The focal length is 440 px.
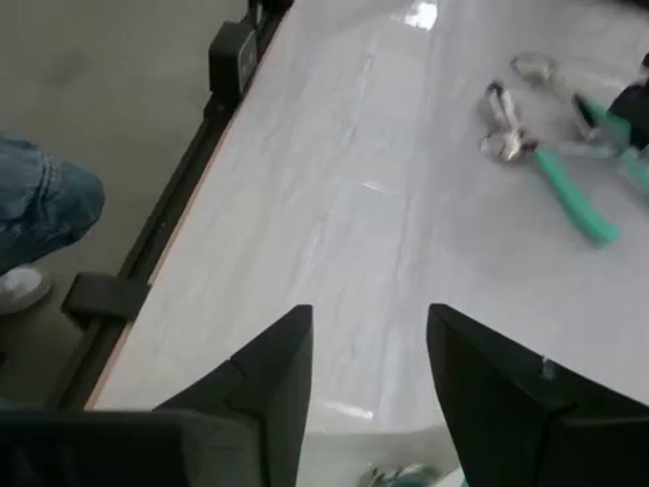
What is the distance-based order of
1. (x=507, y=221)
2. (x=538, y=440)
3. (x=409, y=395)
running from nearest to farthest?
(x=538, y=440)
(x=409, y=395)
(x=507, y=221)

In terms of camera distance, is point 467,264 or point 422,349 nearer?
point 422,349

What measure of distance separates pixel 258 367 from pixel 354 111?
1.162ft

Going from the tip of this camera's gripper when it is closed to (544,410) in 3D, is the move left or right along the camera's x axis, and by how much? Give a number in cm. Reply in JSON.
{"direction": "right", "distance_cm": 1.9}

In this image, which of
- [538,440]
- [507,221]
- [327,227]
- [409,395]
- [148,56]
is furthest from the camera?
[148,56]

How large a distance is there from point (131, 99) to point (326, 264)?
141.5 centimetres

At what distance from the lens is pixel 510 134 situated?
0.415 meters

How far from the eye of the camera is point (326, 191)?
13.46 inches

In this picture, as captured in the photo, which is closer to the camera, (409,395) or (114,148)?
(409,395)

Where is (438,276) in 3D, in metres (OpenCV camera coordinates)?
(0.085, 0.025, 0.324)

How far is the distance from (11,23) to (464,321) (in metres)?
2.014

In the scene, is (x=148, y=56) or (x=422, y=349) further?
(x=148, y=56)

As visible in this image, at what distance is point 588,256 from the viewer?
0.366 meters

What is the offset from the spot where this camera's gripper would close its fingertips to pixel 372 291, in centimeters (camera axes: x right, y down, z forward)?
(2.2, 1.5, 19.7)

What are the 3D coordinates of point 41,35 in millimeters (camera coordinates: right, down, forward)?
(-1008, -738, 1547)

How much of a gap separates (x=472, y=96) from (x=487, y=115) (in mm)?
27

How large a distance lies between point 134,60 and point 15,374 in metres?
1.152

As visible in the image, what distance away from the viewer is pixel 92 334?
250 mm

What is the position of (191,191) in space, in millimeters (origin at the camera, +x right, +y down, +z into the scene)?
(-97, -38, 320)

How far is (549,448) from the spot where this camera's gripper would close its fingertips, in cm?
5.6

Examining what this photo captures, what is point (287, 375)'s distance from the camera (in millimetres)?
71

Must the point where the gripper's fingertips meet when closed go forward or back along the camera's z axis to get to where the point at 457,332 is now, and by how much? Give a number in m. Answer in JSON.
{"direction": "back", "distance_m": 0.023}

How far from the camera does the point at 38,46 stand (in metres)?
1.518

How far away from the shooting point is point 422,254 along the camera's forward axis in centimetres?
33.1

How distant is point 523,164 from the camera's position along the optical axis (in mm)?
406

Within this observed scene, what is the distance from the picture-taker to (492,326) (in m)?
0.313

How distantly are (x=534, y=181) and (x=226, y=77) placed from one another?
0.941 feet
